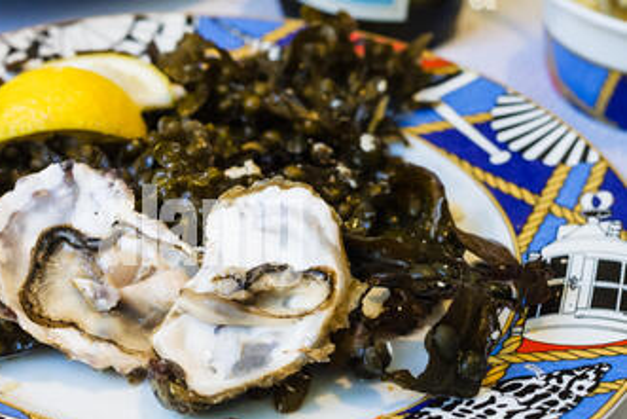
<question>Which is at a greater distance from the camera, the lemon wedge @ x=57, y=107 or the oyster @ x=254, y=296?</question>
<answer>Probably the lemon wedge.</answer>
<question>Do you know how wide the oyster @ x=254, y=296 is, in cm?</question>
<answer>It's about 5.2 cm across.</answer>
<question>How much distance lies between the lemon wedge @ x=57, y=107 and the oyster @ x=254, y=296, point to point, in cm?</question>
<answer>Approximately 12.6 cm.</answer>
